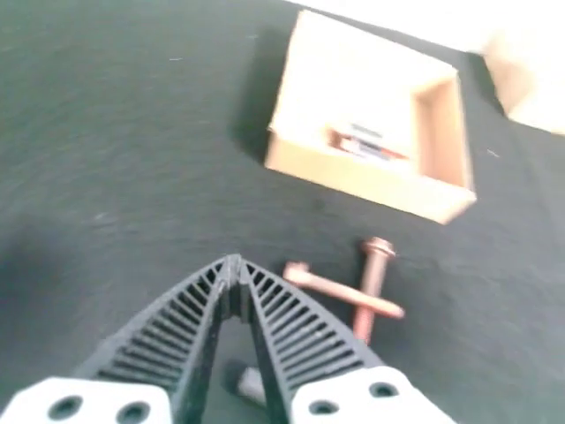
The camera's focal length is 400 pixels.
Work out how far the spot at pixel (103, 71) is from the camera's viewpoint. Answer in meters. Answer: 0.306 m
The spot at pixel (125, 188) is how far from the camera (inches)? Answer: 10.4 in
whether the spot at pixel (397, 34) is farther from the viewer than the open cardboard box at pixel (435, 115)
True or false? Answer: true
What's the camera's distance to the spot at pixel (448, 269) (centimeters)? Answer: 29.4 cm
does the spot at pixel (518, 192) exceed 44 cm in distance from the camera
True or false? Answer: false
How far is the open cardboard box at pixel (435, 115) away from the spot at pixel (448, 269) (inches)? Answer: 5.8 in
